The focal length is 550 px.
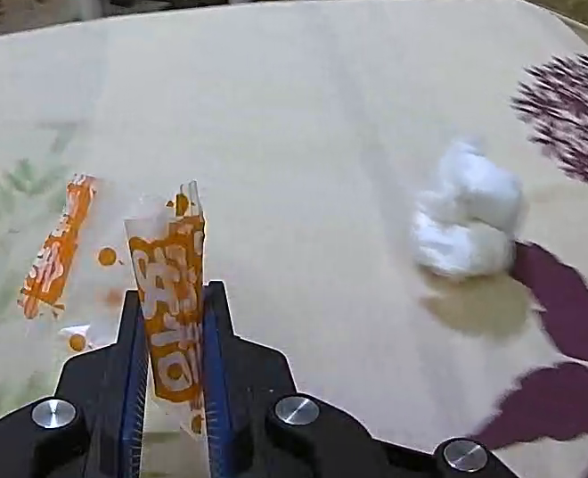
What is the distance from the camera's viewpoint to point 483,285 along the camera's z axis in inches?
7.54

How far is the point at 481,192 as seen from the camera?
0.573ft

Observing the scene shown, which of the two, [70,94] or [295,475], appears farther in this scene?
[70,94]

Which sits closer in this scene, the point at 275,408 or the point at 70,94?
the point at 275,408

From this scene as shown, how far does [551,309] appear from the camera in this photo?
18.5 cm

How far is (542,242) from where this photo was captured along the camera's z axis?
20.5 cm

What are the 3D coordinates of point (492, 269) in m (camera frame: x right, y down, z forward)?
(0.066, 0.011, 0.172)

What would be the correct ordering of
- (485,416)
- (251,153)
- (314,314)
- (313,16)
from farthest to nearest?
(313,16) > (251,153) > (314,314) > (485,416)

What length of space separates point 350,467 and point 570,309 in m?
0.147

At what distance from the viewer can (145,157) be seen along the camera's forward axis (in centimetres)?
22.8

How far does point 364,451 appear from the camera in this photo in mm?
75

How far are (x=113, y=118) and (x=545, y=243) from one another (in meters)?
0.202

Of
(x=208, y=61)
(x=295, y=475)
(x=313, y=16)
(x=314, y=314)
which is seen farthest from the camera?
(x=313, y=16)

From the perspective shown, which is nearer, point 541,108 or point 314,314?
point 314,314

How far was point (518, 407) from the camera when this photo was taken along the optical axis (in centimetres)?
16.0

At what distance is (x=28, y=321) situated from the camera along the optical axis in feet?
0.560

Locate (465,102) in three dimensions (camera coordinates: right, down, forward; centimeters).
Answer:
(8.9, -6.6, 26.2)

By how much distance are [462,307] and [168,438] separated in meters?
0.106

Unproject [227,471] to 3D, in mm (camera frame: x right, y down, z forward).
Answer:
(-8, 34, 74)

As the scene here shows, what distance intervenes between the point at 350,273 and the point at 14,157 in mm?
158

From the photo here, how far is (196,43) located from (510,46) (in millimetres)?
190

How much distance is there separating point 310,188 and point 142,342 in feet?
0.426

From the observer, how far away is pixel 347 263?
196mm
